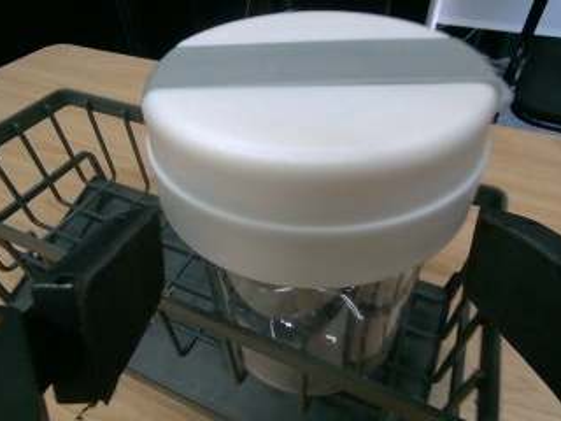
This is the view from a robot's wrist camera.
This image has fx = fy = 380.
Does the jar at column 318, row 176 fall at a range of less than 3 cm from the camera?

Nope.

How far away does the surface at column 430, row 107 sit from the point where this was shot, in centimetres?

Approx. 7.3 cm.

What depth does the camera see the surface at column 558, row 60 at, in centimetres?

Approx. 82.5 cm.

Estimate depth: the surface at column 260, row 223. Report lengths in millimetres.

Approx. 72 mm.

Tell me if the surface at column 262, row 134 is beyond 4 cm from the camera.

Yep.

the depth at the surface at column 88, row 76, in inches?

Approx. 17.9 in.

